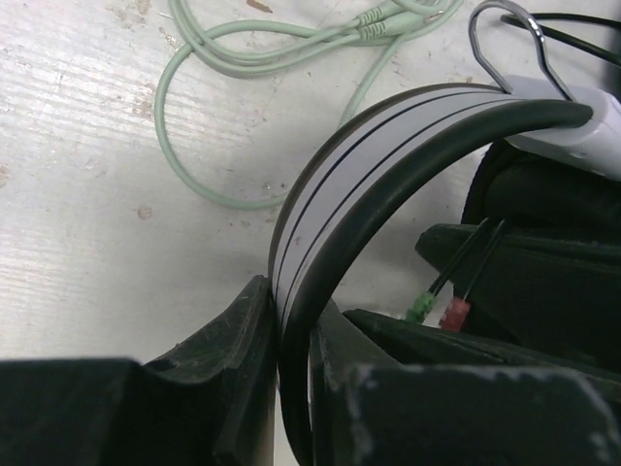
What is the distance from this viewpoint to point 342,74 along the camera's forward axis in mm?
216

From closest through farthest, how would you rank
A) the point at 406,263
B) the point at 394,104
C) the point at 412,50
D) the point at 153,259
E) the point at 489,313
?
the point at 394,104 < the point at 489,313 < the point at 153,259 < the point at 412,50 < the point at 406,263

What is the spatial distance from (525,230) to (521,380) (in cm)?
11.7

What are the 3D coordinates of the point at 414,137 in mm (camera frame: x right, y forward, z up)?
(26, 106, 24)

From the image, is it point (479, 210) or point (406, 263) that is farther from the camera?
point (406, 263)

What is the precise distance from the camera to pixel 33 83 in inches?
6.73

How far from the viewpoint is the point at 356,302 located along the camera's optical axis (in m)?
0.244

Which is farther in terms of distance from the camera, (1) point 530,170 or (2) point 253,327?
(1) point 530,170

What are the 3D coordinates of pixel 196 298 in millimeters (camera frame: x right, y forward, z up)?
(-57, 210, -33)

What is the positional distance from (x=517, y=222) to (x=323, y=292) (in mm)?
100

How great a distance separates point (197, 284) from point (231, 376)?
0.150 meters

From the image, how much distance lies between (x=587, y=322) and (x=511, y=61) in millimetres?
184

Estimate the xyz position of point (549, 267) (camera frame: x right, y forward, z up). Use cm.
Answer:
(7.3, 12.8, -1.1)

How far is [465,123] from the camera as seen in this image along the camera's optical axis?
0.330 ft

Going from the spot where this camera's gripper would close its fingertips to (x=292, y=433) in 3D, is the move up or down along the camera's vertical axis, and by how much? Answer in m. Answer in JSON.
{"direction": "down", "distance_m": 0.033}

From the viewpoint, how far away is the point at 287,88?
20.8 centimetres

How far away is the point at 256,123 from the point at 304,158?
0.030 metres

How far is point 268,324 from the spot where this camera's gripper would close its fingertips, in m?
0.040

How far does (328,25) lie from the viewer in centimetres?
20.9

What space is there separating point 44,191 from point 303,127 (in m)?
0.122

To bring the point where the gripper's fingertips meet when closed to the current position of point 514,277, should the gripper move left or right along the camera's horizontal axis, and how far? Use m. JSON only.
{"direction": "right", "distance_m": 0.074}

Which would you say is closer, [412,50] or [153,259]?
[153,259]

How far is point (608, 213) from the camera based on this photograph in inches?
5.28

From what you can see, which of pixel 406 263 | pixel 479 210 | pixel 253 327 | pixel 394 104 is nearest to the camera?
pixel 253 327

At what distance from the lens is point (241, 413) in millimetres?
71

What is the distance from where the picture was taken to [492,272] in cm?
14.3

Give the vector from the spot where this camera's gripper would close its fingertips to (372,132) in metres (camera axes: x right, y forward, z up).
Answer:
(0.023, -0.032, 0.047)
